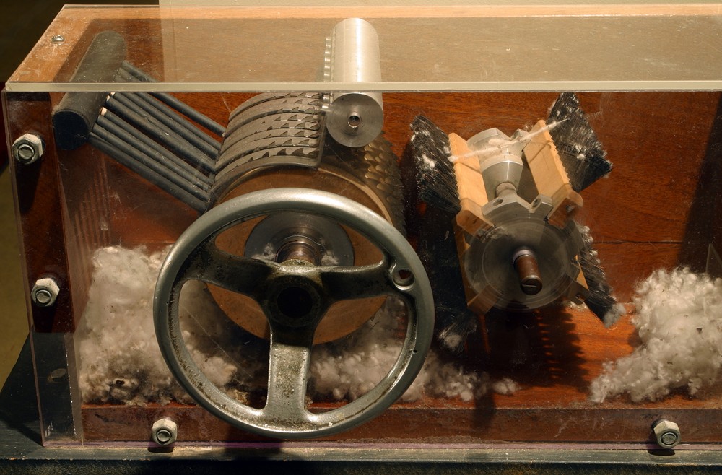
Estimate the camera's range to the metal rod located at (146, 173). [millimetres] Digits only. 857
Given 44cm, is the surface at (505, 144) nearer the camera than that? No.
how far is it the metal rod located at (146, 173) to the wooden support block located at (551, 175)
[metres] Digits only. 0.257
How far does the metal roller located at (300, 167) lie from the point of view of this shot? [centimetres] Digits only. 81.8
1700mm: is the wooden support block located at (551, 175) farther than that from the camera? No.
